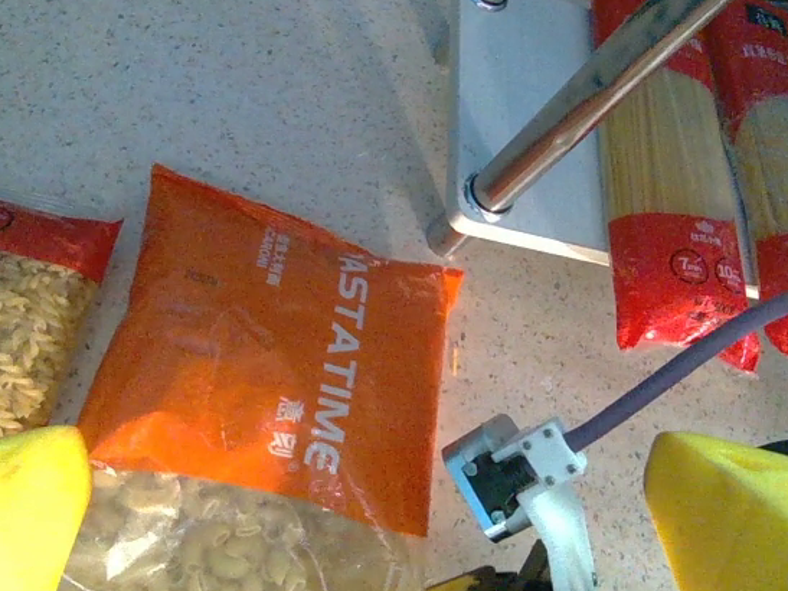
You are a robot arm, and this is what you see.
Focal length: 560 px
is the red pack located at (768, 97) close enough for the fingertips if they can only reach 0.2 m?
No
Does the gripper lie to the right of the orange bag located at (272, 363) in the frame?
Yes
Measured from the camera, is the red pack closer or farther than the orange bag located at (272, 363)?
farther
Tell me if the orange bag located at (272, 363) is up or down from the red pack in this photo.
down
